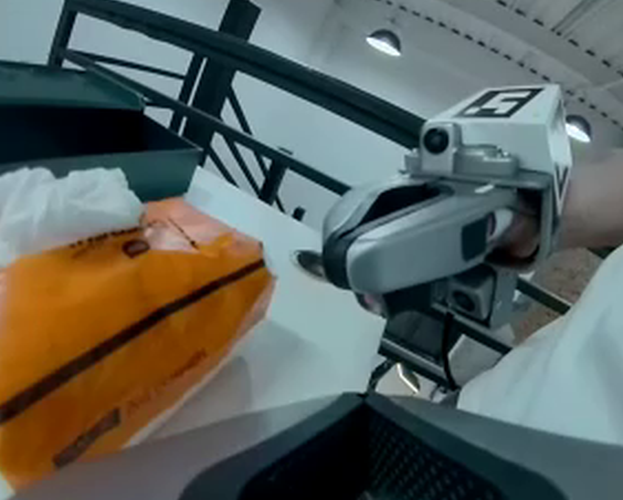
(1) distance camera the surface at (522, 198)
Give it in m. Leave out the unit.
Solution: 0.149
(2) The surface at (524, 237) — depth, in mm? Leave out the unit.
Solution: 158
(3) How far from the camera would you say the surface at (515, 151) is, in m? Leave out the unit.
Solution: 0.152
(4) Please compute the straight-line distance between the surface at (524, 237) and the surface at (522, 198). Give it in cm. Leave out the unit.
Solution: 2.3
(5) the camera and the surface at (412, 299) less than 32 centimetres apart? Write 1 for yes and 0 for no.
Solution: 1
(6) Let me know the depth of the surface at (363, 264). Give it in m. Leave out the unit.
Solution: 0.123
